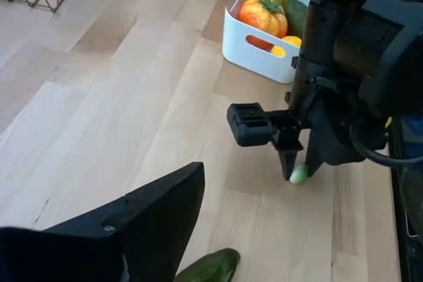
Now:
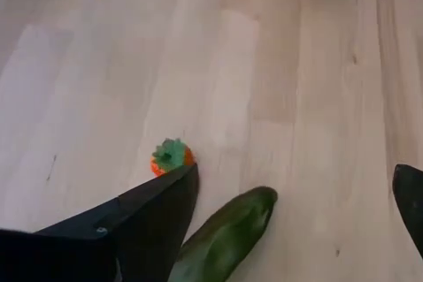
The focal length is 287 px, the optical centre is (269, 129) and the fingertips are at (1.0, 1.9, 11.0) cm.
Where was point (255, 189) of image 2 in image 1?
[223, 250]
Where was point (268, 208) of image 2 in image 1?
[232, 268]
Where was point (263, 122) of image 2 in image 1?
[235, 192]
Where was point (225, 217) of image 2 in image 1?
[196, 272]
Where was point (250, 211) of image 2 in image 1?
[217, 269]
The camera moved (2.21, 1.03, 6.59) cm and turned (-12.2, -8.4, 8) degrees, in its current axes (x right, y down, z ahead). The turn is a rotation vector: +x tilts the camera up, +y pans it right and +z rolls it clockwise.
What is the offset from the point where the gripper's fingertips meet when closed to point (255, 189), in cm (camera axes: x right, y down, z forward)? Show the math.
Match in image 1: (223, 250)
Lens distortion: small
Without the rotation = (223, 250) rotated by (12.2, 8.4, -8) degrees = (279, 184)
Parallax in x = 279 - 255 = 24 px
Pixels from centre = 279 - 269 = 10 px
Depth = (focal length * move right - pixels from centre * move ahead) / parallax = (287 * 2.21 - 10 * 6.59) / 24 = (634.27 - 65.9) / 24 = 568.37 / 24 = 23.7 cm
Right of the camera = (x - centre x) * depth / focal length = (255 - 269) * 23.7 / 287 = -1.2 cm
Down from the camera = (y - centre y) * depth / focal length = (189 - 129) * 23.7 / 287 = 5.0 cm
Offset = (right, down, depth) - fingertips = (-1.2, 5.0, 23.7) - (1.0, 1.9, 11.0) = (-2.2, 3.1, 12.7) cm
Between the fingers? no
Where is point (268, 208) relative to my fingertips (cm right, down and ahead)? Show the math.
Match in image 1: (232, 268)
Lens distortion: small
Without the rotation = (232, 268) rotated by (12.2, 8.4, -8) degrees = (290, 199)
Parallax in x = 290 - 268 = 22 px
Pixels from centre = 290 - 269 = 21 px
Depth = (focal length * move right - pixels from centre * move ahead) / parallax = (287 * 2.21 - 21 * 6.59) / 22 = (634.27 - 138.39) / 22 = 495.88 / 22 = 22.5 cm
Right of the camera = (x - centre x) * depth / focal length = (268 - 269) * 22.5 / 287 = -0.1 cm
Down from the camera = (y - centre y) * depth / focal length = (208 - 129) * 22.5 / 287 = 6.2 cm
Offset = (right, down, depth) - fingertips = (-0.1, 6.2, 22.5) - (1.0, 1.9, 11.0) = (-1.1, 4.3, 11.5) cm
Between the fingers? no
